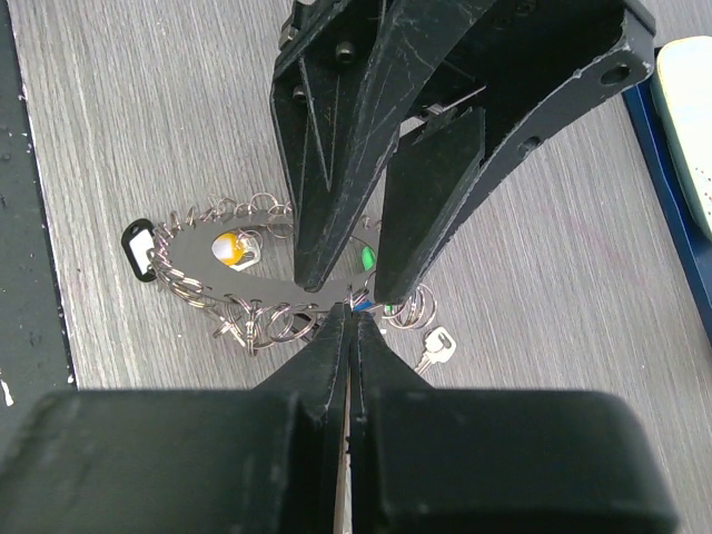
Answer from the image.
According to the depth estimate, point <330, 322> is 12.7 centimetres from the camera.
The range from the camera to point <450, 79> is 15.7 centimetres.
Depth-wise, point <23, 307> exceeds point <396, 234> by 6.1 centimetres.
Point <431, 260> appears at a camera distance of 17.0 centimetres.
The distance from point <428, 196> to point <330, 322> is 6.6 centimetres.
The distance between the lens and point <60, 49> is 26.1 centimetres.
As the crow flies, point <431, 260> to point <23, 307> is 22.5 centimetres.
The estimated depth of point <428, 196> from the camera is 16.5 centimetres.
